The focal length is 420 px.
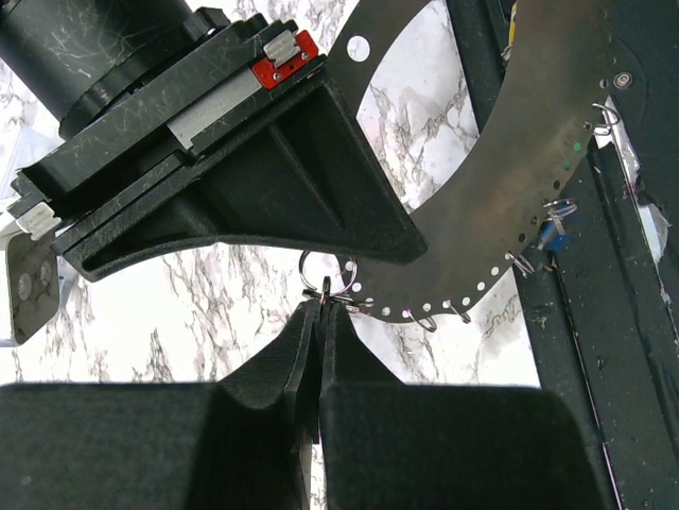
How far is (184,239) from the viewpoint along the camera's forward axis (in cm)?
13.5

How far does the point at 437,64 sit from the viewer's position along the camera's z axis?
14.43 inches

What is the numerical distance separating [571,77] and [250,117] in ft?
0.461

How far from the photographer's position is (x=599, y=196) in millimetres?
312

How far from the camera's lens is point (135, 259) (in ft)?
0.431

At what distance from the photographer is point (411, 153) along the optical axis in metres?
0.369

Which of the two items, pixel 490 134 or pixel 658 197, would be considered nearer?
pixel 490 134

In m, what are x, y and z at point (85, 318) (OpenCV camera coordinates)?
(-0.317, 0.071, 0.508)

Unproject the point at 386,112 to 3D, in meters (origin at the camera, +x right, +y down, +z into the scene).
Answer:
(0.040, -0.135, 0.380)

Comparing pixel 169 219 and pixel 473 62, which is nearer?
pixel 169 219

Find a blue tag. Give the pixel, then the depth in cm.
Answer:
(552,235), 32.0 cm

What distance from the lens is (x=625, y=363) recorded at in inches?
11.64

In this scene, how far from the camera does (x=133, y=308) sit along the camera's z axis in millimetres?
479

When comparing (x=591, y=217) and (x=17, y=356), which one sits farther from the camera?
(x=17, y=356)

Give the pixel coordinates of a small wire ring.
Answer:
(330, 278)

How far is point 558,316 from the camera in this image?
1.044 ft

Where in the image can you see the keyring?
(560, 209)

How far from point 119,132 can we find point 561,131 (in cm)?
17.2

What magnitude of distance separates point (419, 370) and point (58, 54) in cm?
31.5

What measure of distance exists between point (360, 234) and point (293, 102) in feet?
0.180
